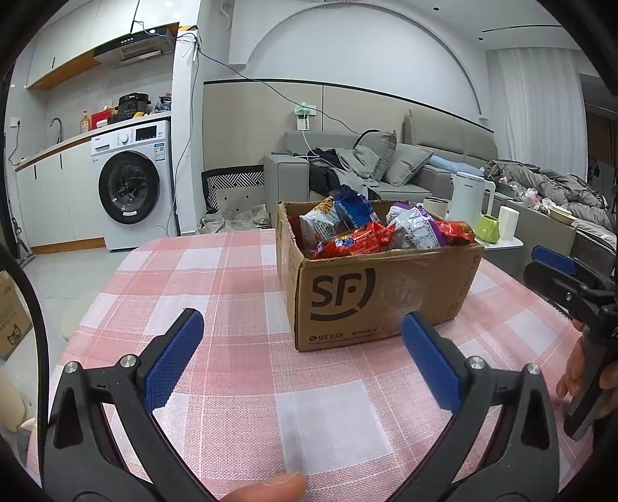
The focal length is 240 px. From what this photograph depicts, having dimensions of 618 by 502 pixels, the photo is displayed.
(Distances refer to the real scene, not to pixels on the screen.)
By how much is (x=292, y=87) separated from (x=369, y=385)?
2.454 metres

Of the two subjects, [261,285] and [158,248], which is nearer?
[261,285]

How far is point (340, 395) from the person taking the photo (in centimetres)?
21.9

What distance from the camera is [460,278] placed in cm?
25.9

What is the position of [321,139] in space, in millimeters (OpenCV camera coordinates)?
(193, -1007, 2111)

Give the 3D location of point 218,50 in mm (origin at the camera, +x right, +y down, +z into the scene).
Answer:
(-810, -1902, 1639)

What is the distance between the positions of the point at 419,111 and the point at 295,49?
1.616m

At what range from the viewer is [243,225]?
2.080 metres

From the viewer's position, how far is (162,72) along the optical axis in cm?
155.5

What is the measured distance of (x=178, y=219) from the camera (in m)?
1.793

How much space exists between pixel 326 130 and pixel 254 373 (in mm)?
2359

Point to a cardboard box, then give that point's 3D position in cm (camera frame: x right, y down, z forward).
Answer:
(386, 297), at (9.4, 5.8, 24.6)

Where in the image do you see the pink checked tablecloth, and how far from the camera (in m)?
(232,294), 0.389 m

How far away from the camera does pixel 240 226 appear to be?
6.763 ft

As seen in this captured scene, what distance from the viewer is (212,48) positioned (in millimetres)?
1596

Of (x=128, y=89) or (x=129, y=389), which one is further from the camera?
(x=128, y=89)

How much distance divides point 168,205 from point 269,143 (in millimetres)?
1100

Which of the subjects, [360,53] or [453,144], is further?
[453,144]

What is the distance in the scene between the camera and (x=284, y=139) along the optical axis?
2.123 meters
